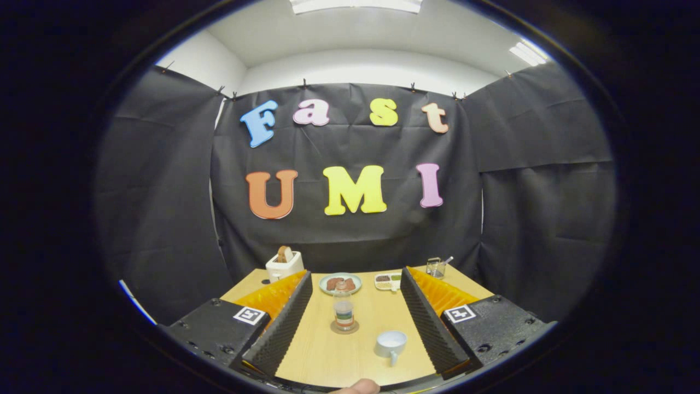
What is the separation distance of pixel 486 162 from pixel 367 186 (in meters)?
0.889

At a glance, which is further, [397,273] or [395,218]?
[395,218]

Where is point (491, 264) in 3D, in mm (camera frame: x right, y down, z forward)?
(946, 479, 912)

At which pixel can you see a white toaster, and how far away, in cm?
(284, 265), 66.0 cm

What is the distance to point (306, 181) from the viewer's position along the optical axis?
3.150ft

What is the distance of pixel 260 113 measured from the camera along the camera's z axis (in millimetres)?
937

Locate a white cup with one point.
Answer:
(391, 345)

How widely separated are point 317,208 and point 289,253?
322 mm

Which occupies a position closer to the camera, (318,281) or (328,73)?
(318,281)

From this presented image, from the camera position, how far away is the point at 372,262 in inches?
38.39

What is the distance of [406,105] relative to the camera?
3.437 ft

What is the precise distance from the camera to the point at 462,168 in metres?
1.060

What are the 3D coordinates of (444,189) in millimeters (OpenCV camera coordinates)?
(575, -109, 1048)

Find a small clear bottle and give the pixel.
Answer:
(344,310)

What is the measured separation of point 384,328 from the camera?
43.4cm

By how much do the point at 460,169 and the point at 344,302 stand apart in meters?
1.151

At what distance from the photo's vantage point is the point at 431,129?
1049 millimetres

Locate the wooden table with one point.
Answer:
(323, 355)

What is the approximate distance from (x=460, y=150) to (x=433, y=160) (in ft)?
0.927

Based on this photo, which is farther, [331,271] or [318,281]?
[331,271]

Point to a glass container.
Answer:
(436, 267)

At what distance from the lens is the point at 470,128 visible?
107.3 centimetres

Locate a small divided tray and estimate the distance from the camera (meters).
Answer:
[388,281], 0.754 meters
